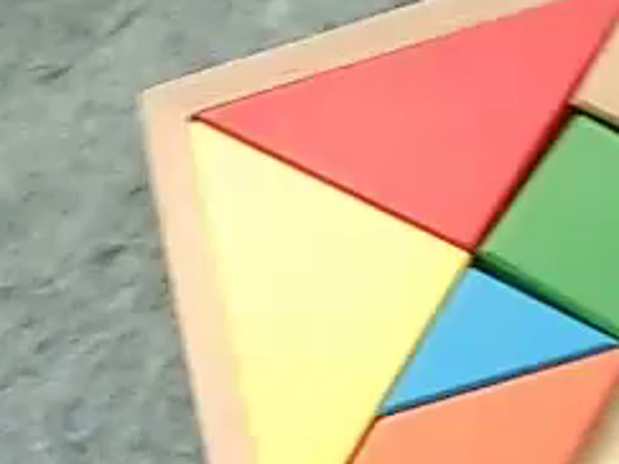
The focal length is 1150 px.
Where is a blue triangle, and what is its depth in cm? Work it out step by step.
Pixel: (492, 332)
Edges: (468, 272), (499, 379)
Size in the image = sqrt((499 - 468)^2 + (379 - 272)^2) = 111 px
Actual size: about 2.2 cm
Depth = focal length * actual size / size in the image = 1150 * 2.2 / 111 = 22.8 cm
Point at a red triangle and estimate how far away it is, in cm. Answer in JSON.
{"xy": [431, 128], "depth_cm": 23.1}
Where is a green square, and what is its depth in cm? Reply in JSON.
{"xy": [607, 223], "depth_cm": 22.0}
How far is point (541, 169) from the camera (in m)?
0.23
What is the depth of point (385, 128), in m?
0.23
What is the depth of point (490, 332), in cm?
21.7
